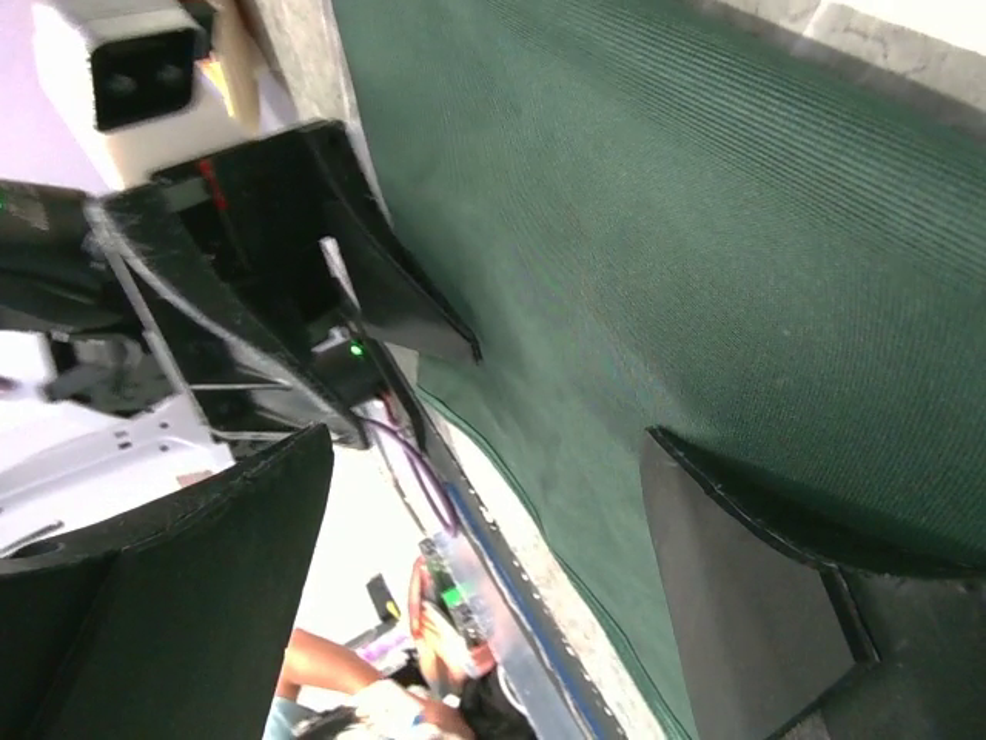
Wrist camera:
What distance lies between the cloth @ (689, 235) and the tips of the gripper? No need to be exact. Tell me briefly. -> Estimated at 0.07m.
